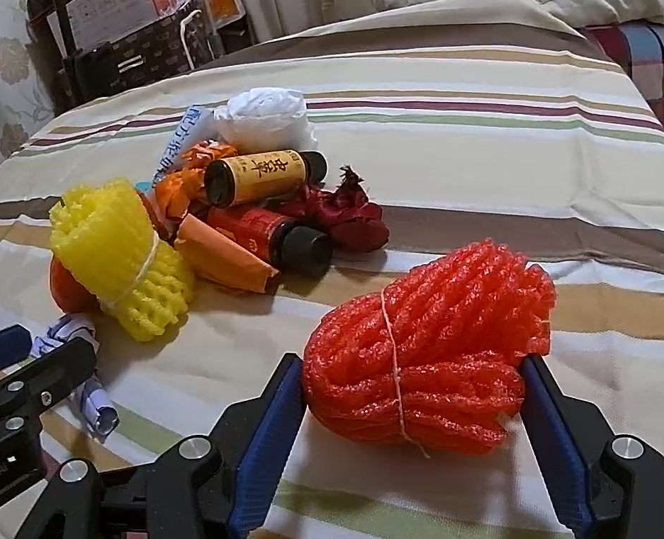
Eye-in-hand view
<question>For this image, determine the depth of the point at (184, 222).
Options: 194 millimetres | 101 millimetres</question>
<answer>194 millimetres</answer>
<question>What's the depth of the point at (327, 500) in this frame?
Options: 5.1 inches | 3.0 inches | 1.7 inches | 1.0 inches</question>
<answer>5.1 inches</answer>
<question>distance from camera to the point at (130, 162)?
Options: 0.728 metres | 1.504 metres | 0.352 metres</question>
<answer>0.352 metres</answer>
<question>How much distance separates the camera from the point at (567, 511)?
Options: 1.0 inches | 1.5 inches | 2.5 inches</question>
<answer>2.5 inches</answer>
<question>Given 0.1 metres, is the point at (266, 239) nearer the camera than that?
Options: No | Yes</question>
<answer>No</answer>
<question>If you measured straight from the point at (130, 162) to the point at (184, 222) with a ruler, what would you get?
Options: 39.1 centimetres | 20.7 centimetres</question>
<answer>20.7 centimetres</answer>
